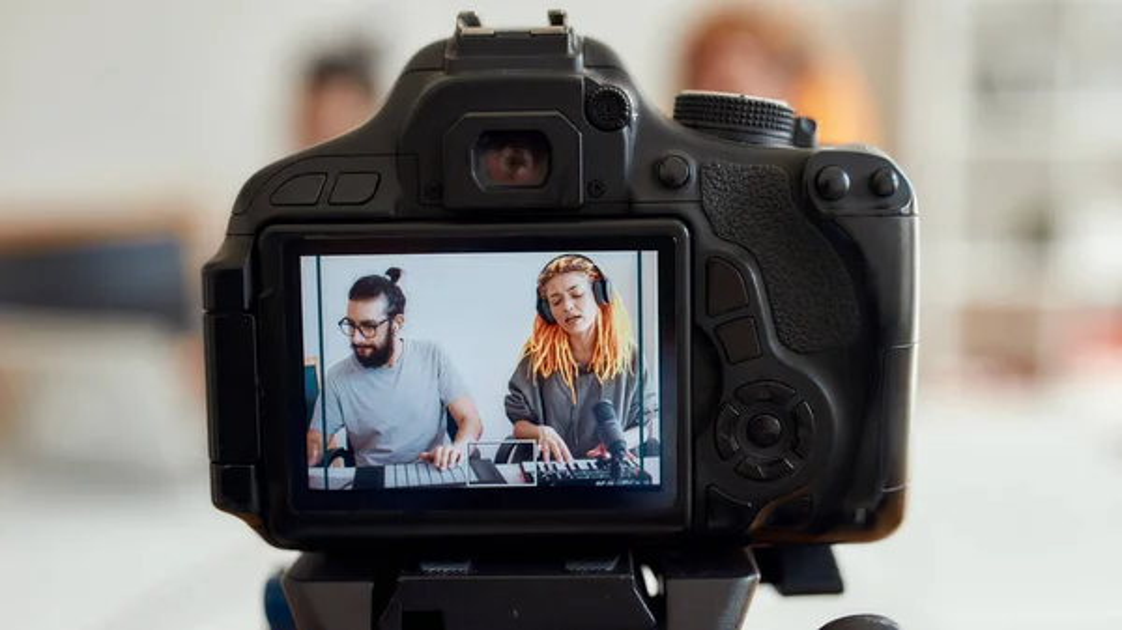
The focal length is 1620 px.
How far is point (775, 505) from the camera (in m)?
0.30
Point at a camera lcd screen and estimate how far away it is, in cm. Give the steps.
Position in the image: (483, 372)
Opposite edges: (303, 372), (666, 369)
Size in pixels = sqrt((666 - 303)^2 + (372 - 369)^2) = 363 px
Actual size: about 6.7 cm
Depth = focal length * actual size / size in pixels = 1620 * 6.7 / 363 = 29.9 cm
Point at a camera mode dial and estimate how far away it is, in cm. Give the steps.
Position in the image: (735, 116)
Opposite edges: (674, 105), (793, 126)
Size in pixels = sqrt((793 - 674)^2 + (126 - 105)^2) = 121 px
Actual size: about 2.3 cm
Depth = focal length * actual size / size in pixels = 1620 * 2.3 / 121 = 30.8 cm
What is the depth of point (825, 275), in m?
0.30
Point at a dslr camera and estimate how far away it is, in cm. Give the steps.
Position in the image: (563, 315)
Opposite edges: (204, 320), (911, 315)
Size in pixels = sqrt((911 - 204)^2 + (320 - 315)^2) = 707 px
Actual size: about 13.1 cm
Depth = focal length * actual size / size in pixels = 1620 * 13.1 / 707 = 30.0 cm
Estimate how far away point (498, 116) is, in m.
0.30
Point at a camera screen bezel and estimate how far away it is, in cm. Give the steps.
Position in the image: (472, 501)
Opposite edges: (262, 371), (685, 393)
Size in pixels = sqrt((685 - 262)^2 + (393 - 371)^2) = 424 px
Actual size: about 7.9 cm
Depth = focal length * actual size / size in pixels = 1620 * 7.9 / 424 = 30.2 cm
